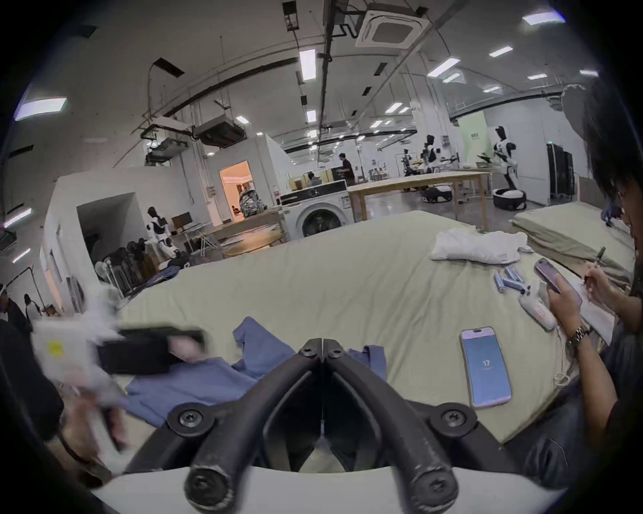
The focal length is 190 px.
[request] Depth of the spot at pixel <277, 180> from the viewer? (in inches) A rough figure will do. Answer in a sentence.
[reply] The distance from the camera to the spot at pixel <277, 180> is 239 in.
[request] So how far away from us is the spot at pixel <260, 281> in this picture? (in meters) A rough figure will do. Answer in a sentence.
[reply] The distance between the lens and the spot at pixel <260, 281> is 0.71 m.
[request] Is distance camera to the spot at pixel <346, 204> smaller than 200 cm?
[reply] yep
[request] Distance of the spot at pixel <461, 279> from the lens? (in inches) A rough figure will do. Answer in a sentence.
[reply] The spot at pixel <461, 279> sits 16 in from the camera.
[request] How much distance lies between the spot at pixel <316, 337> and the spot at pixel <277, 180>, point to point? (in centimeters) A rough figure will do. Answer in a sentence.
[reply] From the spot at pixel <316, 337> to the spot at pixel <277, 180> it is 649 cm.
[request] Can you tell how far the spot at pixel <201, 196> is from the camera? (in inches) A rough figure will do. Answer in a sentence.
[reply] Looking through the camera, the spot at pixel <201, 196> is about 209 in away.
